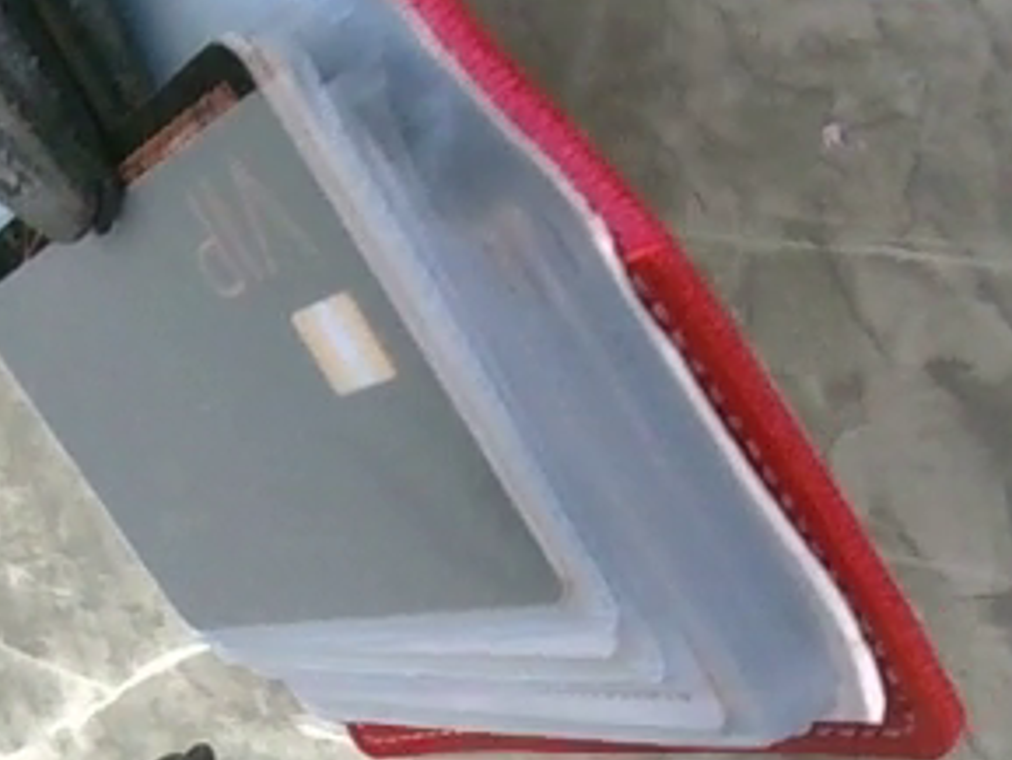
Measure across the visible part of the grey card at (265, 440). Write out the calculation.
Physical size ≈ 4.7 cm
Endpoints: (122, 206), (374, 619)
Apparent size = √((374 - 122)² + (619 - 206)²) = 484 px
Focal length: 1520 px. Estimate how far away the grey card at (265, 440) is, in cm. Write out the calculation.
Depth = focal length · physical size / apparent size = 1520 · 4.7 / 484 = 14.8 cm
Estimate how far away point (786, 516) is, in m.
0.134
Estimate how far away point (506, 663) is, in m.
0.149
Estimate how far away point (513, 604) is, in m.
0.140
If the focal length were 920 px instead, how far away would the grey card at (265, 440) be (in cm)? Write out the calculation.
Depth = focal length · physical size / apparent size = 920 · 4.7 / 484 = 8.9 cm
